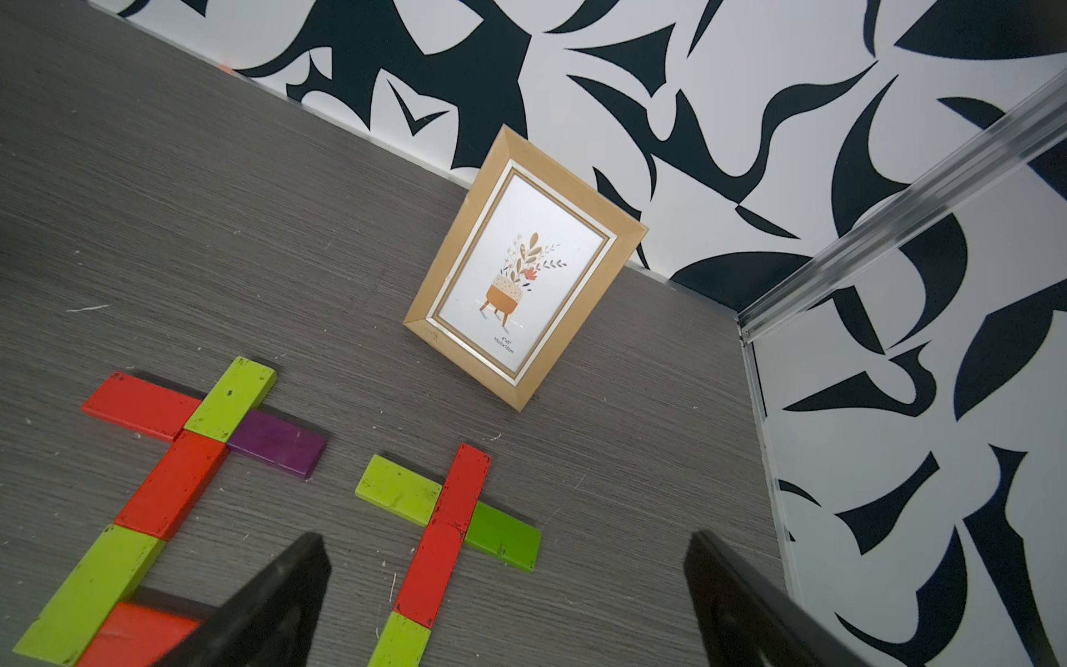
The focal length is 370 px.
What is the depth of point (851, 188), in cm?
44.6
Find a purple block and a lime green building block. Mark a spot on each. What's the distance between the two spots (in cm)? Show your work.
Purple block: at (264, 438), depth ≈ 27.5 cm
Lime green building block: at (498, 533), depth ≈ 29.6 cm
Difference in the image plane ≈ 18.7 cm
Depth difference = 29.6 - 27.5 = 2.1 cm
Distance = √(difference in the image plane² + depth difference²) = √(18.7² + 2.1²) = 18.8 cm
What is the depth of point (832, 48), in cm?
36.8
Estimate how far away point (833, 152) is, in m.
0.426
